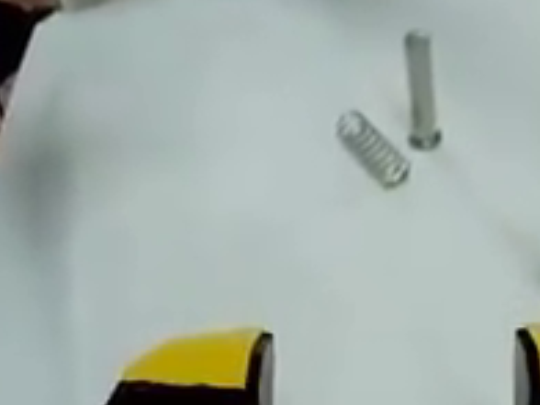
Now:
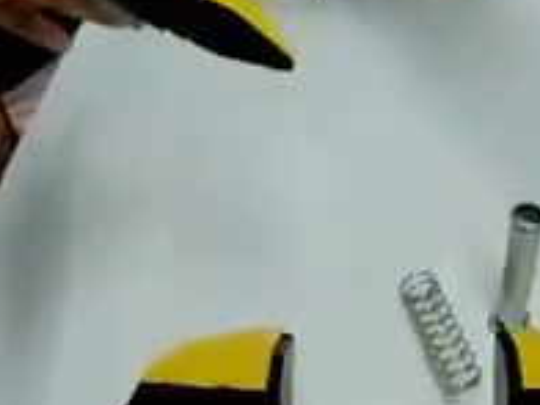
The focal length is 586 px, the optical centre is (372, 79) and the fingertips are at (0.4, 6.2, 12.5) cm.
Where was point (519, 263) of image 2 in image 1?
[419, 85]
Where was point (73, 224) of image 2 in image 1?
[66, 198]
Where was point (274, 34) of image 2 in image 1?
out of view
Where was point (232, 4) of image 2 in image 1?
out of view
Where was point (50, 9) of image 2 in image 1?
out of view
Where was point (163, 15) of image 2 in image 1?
out of view
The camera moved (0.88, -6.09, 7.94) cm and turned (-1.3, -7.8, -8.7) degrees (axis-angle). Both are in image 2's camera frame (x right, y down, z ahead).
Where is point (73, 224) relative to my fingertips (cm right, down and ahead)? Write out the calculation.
Match in image 1: (66, 198)
Lens distortion: too large to triangulate
Estimated depth ≈ 26.5 cm
Right of the camera ≈ -15.3 cm
Down from the camera ≈ 7.4 cm
Offset = (right, down, depth) - fingertips = (-15.3, 7.4, 26.5) - (0.4, 6.2, 12.5) = (-15.7, 1.2, 14.0) cm
Between the fingers? no
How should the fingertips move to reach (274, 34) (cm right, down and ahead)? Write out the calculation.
Match in image 1: out of view, so can't triangulate
Estimated depth ≈ 23.6 cm
Right of the camera = (x - centre x) * depth / focal length = (274 - 372) * 23.6 / 586 = -3.9 cm
Down from the camera = (y - centre y) * depth / focal length = (34 - 79) * 23.6 / 586 = -1.8 cm
Offset = (right, down, depth) - fingertips = (-3.9, -1.8, 23.6) - (0.4, 6.2, 12.5) = (-4.3, -8.0, 11.1) cm
Between the fingers? no
